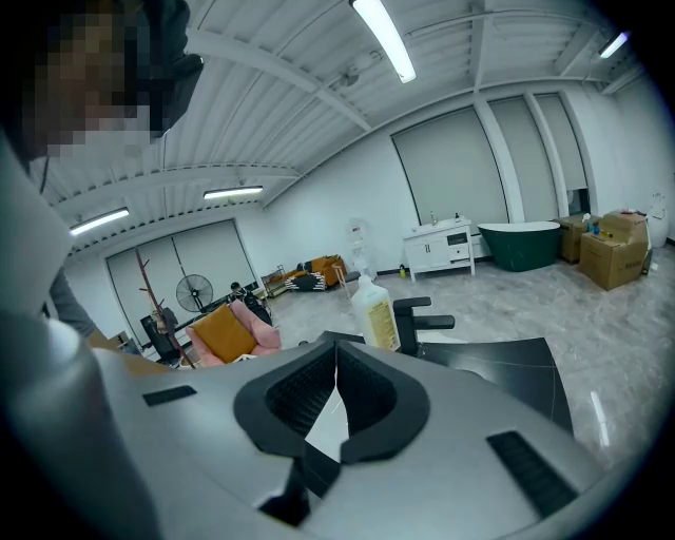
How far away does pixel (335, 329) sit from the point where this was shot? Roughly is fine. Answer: It's about 201 cm away.
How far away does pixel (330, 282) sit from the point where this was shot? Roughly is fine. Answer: It's about 337 cm away.
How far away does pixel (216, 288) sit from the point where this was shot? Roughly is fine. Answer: It's about 339 cm away.
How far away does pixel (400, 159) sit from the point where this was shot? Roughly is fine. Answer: It's about 245 cm away.
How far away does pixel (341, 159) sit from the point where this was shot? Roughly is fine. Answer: It's about 293 cm away.
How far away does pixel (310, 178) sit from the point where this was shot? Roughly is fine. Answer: It's about 342 cm away.
